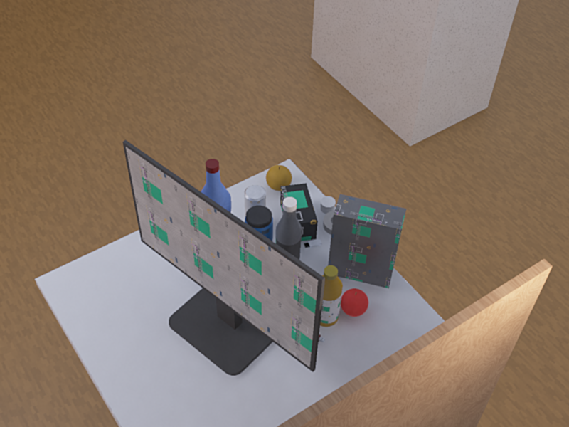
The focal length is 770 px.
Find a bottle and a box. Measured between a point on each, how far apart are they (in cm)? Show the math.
Bottle: at (289, 229), depth ≈ 174.6 cm
Box: at (365, 240), depth ≈ 173.5 cm
Gap across the image ≈ 17.3 cm
Depth gap = 174.6 - 173.5 = 1.1 cm
Total distance = sqrt(gap across the image^2 + depth gap^2) = sqrt(17.3^2 + 1.1^2) = 17.3 cm
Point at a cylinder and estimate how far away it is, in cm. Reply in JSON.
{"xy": [327, 204], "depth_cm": 198.0}
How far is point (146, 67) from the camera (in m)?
3.788
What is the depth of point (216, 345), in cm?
171.9
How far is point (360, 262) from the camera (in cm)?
180.0
